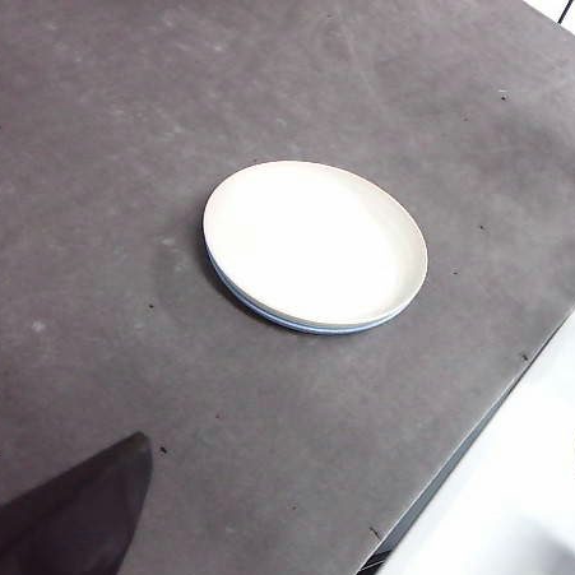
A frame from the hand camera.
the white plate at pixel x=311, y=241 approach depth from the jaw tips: 42.3 cm
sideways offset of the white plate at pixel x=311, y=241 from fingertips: left: 5.4 cm
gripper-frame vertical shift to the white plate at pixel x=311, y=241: down: 6.1 cm
